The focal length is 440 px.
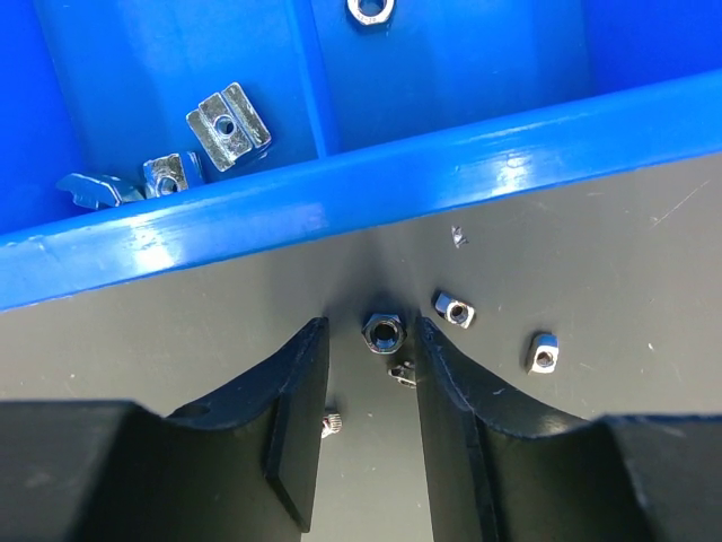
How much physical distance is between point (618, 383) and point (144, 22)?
196mm

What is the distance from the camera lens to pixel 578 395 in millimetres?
155

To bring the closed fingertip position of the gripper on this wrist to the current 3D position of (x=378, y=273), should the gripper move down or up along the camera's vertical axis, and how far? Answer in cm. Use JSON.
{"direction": "up", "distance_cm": 1.8}

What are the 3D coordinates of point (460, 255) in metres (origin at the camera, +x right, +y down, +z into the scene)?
(0.031, -0.005, 0.148)

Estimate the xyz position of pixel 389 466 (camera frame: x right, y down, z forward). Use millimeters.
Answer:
(8, 71, 161)

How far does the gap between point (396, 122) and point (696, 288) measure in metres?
0.116

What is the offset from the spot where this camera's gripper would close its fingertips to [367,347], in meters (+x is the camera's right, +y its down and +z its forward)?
(-0.001, 0.007, 0.004)

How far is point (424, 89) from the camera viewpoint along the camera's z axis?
0.443 ft

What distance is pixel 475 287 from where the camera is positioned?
0.149 metres

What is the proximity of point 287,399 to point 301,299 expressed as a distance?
73mm

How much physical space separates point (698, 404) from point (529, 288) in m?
0.075

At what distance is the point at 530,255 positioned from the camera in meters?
0.147

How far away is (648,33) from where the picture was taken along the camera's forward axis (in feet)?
0.346

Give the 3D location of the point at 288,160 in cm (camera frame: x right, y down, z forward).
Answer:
(-2.5, -3.5, 13.9)

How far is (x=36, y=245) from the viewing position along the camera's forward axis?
0.065m

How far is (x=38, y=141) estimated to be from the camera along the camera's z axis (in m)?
0.122

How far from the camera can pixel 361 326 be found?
15.2 cm

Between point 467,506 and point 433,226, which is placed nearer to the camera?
point 467,506

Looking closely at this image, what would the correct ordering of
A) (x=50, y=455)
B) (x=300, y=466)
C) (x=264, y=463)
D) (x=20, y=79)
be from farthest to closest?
1. (x=20, y=79)
2. (x=300, y=466)
3. (x=264, y=463)
4. (x=50, y=455)

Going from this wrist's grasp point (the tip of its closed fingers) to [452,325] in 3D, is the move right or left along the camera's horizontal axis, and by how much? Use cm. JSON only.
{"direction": "right", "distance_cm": 2.9}

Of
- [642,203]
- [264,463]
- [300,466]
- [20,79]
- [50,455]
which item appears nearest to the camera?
[50,455]

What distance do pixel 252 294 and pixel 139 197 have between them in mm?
46

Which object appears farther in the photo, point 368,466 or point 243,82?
point 368,466

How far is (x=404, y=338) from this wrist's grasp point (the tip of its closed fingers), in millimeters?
12

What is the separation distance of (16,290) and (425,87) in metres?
0.116

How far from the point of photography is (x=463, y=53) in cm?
13.3

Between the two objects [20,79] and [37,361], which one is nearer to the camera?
[20,79]
